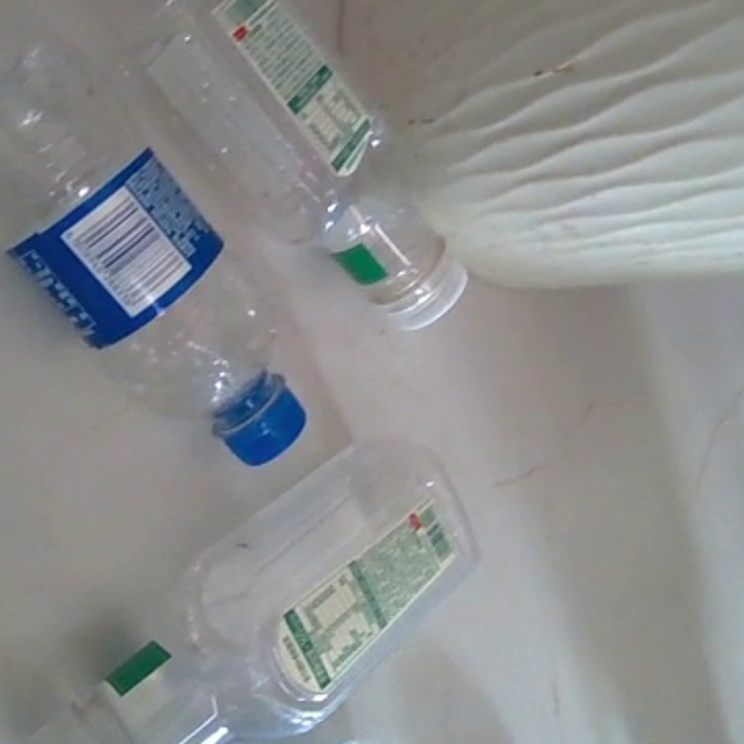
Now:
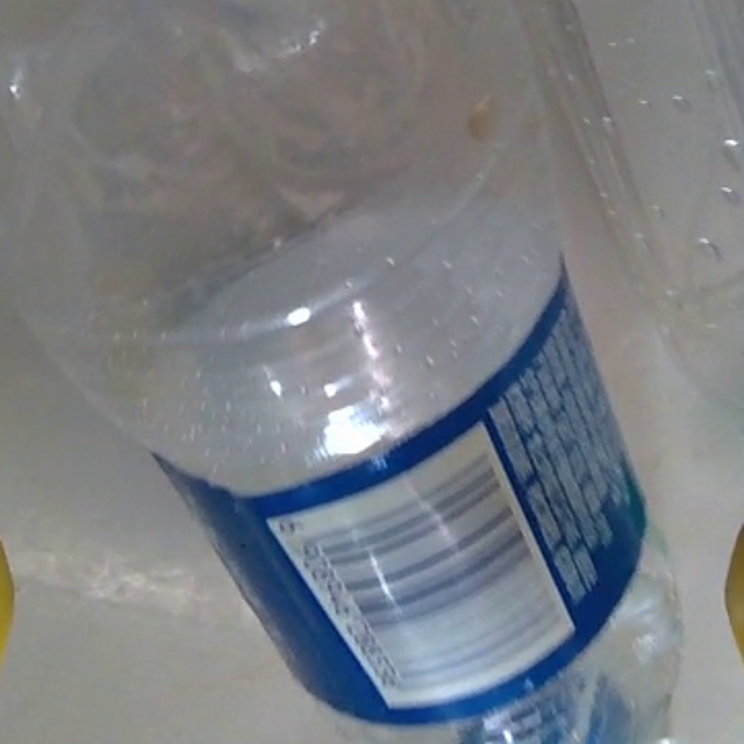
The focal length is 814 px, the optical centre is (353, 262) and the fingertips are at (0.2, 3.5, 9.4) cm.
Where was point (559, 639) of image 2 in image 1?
[187, 270]
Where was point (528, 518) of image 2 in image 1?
[155, 221]
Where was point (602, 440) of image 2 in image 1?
[185, 205]
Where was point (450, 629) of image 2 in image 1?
[141, 266]
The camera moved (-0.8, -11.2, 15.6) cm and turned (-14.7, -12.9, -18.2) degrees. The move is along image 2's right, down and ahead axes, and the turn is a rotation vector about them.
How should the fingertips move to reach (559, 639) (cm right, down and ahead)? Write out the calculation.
Same point in image 1: (187, 270)
Lens distortion: small
Without the rotation = (187, 270) rotated by (14.7, 12.9, 18.2) degrees = (407, 37)
Shift in y = 37 - 639 = -602 px
Pixels from centre = 37 - 262 = -225 px
Depth = (focal length · move down - pixels from centre · move ahead) / shift = (814 · (-11.2) - (-225) · 15.6) / (-602) = (-9116.8 - (-3510)) / (-602) = -5606.8 / (-602) = 9.3 cm
Right of the camera = (x - centre x) · depth / focal length = (559 - 353) · 9.3 / 814 = 2.4 cm
Down from the camera = (y - centre y) · depth / focal length = (639 - 262) · 9.3 / 814 = 4.3 cm
From the fingertips = (right, down, depth) - fingertips = (2.4, 4.3, 9.3) - (0.2, 3.5, 9.4) = (2.2, 0.8, -0.1) cm
Would closing now pinch that exact spot? maybe
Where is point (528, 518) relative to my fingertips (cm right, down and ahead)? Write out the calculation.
Same point in image 1: (155, 221)
Lens distortion: small
Without the rotation = (155, 221) rotated by (14.7, 12.9, 18.2) degrees = (391, -23)
Shift in y = -23 - 518 = -541 px
Pixels from centre = -23 - 262 = -285 px
Depth = (focal length · move down - pixels from centre · move ahead) / shift = (814 · (-11.2) - (-285) · 15.6) / (-541) = (-9116.8 - (-4446)) / (-541) = -4670.8 / (-541) = 8.6 cm
Right of the camera = (x - centre x) · depth / focal length = (528 - 353) · 8.6 / 814 = 1.8 cm
Down from the camera = (y - centre y) · depth / focal length = (518 - 262) · 8.6 / 814 = 2.7 cm
From the fingertips = (right, down, depth) - fingertips = (1.8, 2.7, 8.6) - (0.2, 3.5, 9.4) = (1.6, -0.8, -0.8) cm
Would closing now pinch that exact spot? yes
